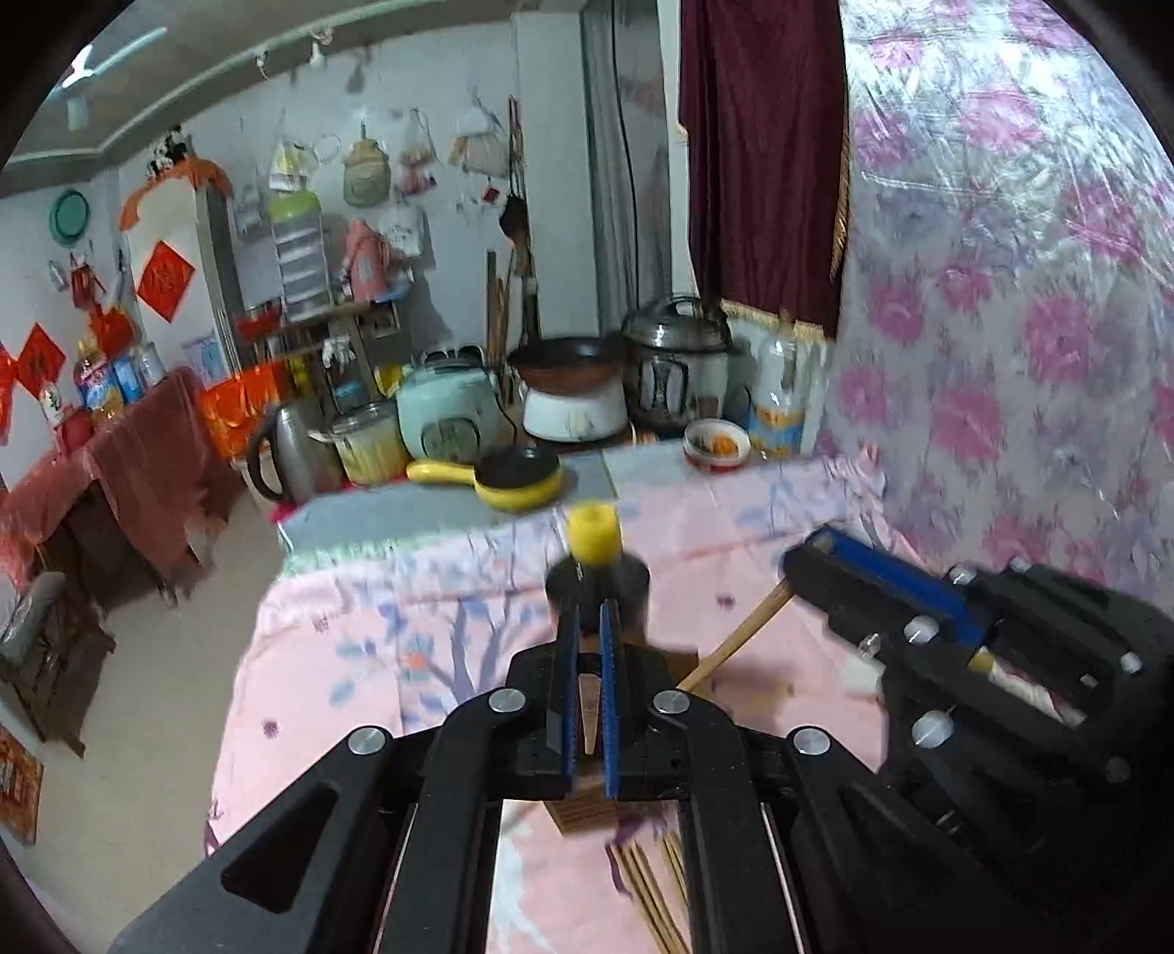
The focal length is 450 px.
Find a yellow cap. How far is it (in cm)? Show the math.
Pixel: (594, 533)
Endpoints: (588, 500), (598, 567)
Span in the image = √((598 − 588)² + (567 − 500)²) = 68 px
Actual span ≈ 4.4 cm
Depth = focal length × actual span ÷ span in the image = 450 × 4.4 ÷ 68 = 29.1 cm
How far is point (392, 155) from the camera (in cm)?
158.6
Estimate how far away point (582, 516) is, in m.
0.286
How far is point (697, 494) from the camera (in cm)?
72.2
